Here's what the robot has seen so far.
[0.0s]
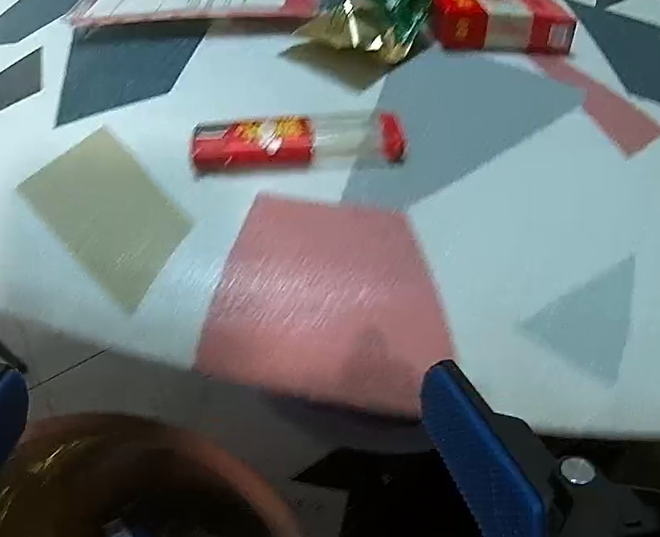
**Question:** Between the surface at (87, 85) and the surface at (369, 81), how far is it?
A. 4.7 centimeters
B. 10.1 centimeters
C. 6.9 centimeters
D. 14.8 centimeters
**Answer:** D.

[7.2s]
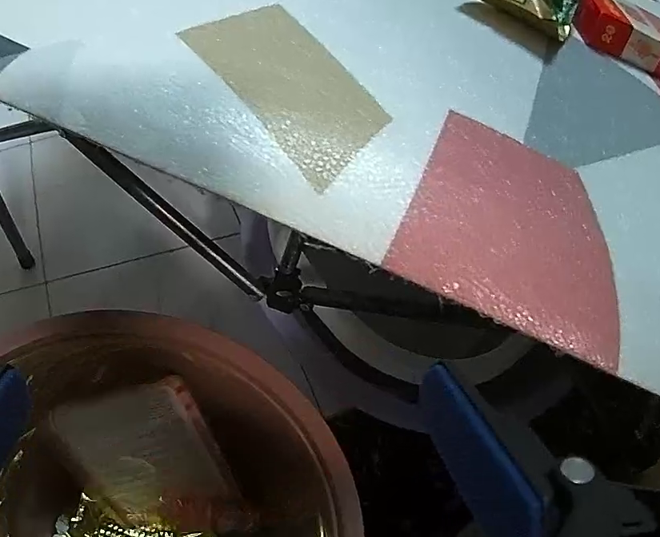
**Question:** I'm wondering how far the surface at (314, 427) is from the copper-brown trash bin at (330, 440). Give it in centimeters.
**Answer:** 1.1 centimeters

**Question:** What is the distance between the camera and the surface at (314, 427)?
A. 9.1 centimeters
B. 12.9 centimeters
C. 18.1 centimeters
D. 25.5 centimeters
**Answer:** D.

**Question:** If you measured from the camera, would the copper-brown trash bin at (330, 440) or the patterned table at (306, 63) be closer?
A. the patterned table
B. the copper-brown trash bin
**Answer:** A.

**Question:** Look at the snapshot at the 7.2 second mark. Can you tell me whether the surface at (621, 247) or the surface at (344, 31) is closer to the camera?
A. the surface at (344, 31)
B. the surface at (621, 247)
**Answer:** B.

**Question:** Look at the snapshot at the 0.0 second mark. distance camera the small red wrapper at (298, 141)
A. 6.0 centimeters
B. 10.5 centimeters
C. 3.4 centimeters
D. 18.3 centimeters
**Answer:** D.

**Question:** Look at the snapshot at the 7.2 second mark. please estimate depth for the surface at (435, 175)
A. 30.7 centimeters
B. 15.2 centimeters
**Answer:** B.

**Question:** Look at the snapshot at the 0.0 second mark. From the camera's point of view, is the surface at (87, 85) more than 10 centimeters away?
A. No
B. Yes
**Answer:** B.

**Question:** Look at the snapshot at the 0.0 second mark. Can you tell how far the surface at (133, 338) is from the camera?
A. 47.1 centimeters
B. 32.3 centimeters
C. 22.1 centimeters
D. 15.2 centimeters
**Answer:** D.

